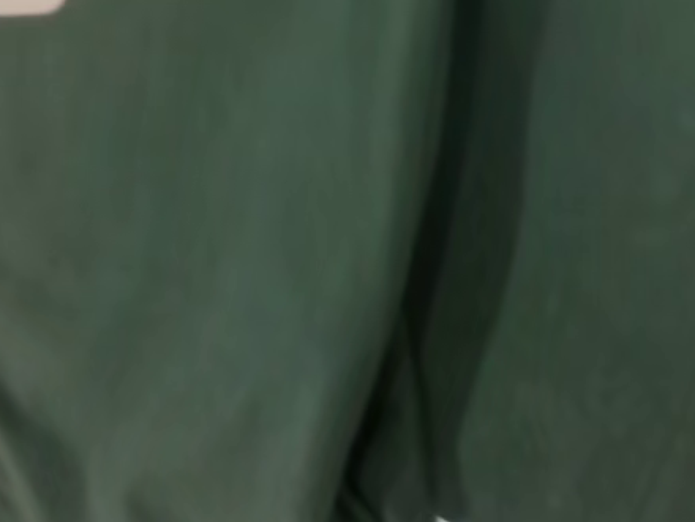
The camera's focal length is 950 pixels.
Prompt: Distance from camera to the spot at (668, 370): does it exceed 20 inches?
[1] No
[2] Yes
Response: [1] No

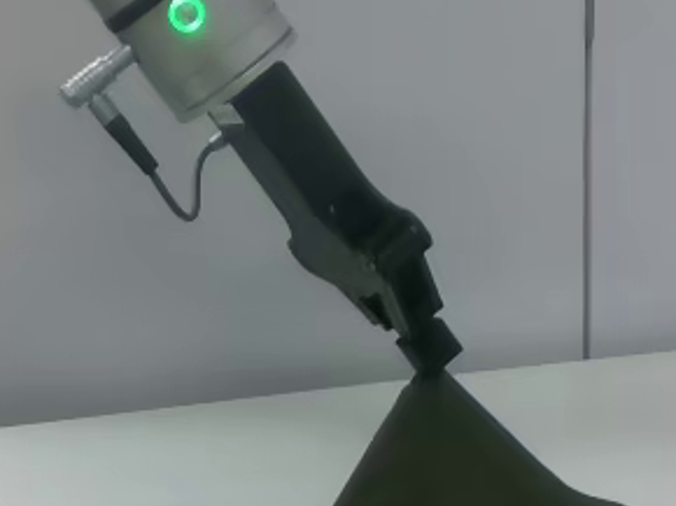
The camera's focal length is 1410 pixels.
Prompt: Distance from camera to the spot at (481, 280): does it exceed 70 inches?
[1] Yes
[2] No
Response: [2] No

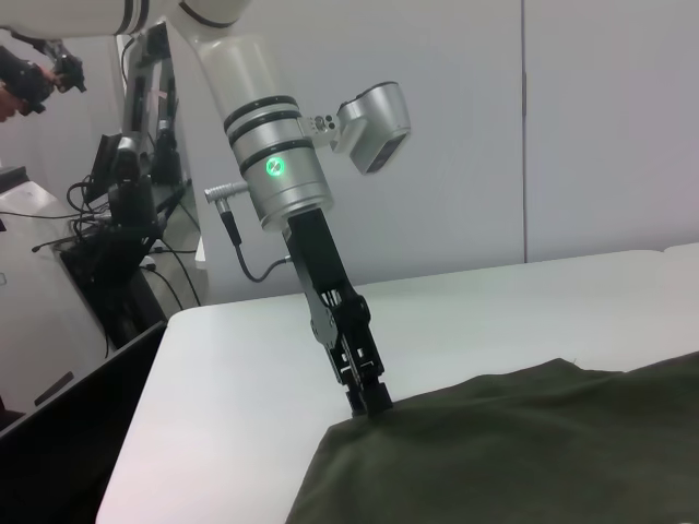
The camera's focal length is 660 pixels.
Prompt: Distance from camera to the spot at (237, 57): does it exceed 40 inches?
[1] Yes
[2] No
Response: [2] No

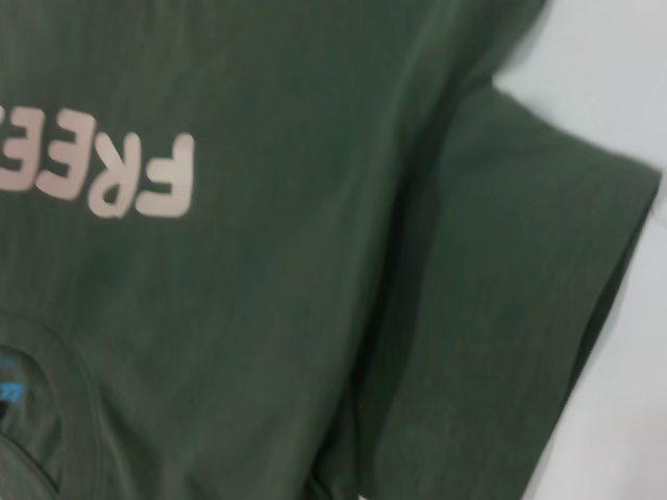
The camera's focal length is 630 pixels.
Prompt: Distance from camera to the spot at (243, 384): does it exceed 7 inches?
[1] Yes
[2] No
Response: [1] Yes

